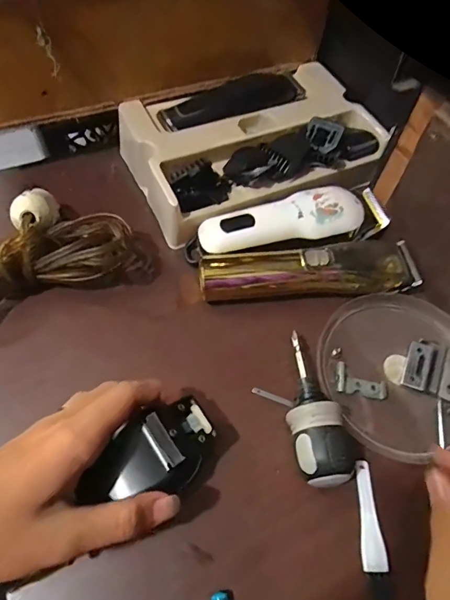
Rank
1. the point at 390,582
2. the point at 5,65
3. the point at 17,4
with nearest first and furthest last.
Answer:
the point at 390,582 → the point at 17,4 → the point at 5,65

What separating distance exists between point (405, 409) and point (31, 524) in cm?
25.7

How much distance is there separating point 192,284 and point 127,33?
0.712ft

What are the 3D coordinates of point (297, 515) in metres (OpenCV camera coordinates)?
(0.048, 0.143, 0.277)

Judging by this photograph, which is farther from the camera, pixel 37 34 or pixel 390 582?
pixel 37 34

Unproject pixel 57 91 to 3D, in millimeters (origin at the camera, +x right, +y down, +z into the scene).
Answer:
(-146, -182, 364)

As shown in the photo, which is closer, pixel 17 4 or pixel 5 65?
pixel 17 4

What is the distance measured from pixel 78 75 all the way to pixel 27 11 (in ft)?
0.212

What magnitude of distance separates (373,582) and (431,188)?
282mm

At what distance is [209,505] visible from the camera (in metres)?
0.276

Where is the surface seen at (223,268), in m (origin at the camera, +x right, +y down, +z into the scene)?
(-0.001, -0.025, 0.339)

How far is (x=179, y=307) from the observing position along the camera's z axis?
347 millimetres

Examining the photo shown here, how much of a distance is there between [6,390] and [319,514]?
23.8cm

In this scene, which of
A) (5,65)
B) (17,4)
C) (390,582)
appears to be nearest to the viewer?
(390,582)

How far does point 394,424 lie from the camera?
30.8 cm

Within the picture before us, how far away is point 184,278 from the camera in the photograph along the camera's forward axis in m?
0.364

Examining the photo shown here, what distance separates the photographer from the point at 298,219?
0.354m

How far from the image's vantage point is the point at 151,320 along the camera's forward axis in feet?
1.118

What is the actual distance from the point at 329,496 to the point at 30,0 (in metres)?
0.401

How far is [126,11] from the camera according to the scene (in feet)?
1.097

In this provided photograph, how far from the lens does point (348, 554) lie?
0.267m

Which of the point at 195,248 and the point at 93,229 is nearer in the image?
the point at 93,229

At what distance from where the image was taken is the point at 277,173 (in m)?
0.377
